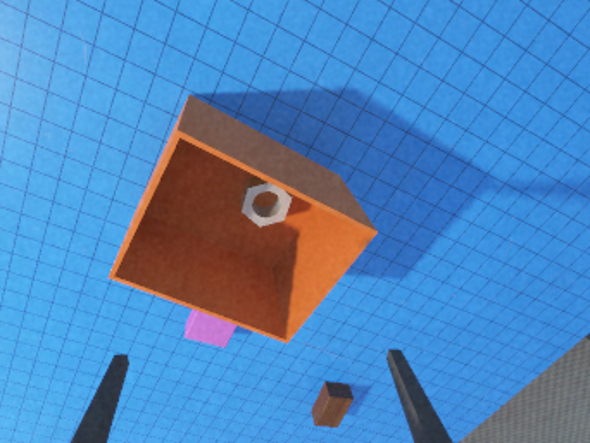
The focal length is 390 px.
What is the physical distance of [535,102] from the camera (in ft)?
0.979

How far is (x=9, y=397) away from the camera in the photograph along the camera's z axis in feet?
1.154

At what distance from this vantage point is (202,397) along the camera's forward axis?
39.4 cm

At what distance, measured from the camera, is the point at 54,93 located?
0.235m

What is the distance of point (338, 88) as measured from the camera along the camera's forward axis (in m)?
0.268

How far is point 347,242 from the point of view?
244mm

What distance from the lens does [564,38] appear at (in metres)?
0.280

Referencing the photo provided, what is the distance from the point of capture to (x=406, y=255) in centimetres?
34.6
